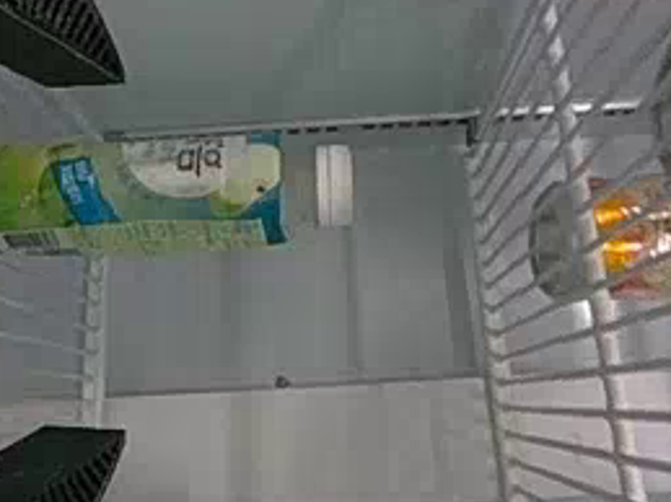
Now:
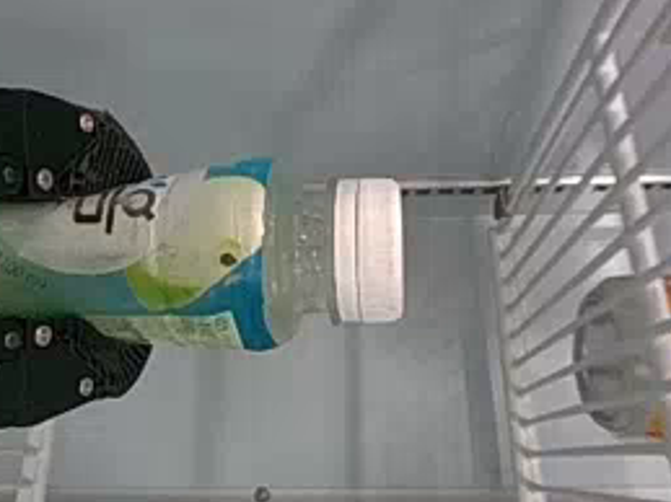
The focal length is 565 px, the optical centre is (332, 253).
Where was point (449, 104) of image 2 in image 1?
[427, 48]
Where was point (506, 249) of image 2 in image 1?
[476, 171]
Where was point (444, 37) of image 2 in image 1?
out of view
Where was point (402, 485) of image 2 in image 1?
[396, 366]
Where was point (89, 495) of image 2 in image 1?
[138, 388]
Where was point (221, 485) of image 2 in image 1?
[247, 374]
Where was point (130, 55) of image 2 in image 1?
[167, 14]
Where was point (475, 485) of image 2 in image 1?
[454, 364]
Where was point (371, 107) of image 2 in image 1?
[364, 52]
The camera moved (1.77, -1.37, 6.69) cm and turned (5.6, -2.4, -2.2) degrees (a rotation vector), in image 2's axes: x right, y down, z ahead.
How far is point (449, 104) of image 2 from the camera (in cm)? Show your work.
Match in image 1: (427, 48)
Lens distortion: small
Without the rotation = (427, 48) rotated by (-5.6, 2.4, 2.2) degrees = (455, 111)
Disparity in y = 111 − 104 = 7 px, too small to triangulate
Depth by eye ≈ 28.2 cm
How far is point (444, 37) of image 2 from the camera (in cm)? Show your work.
Match in image 1: out of view, so can't triangulate
Depth by eye ≈ 23.8 cm
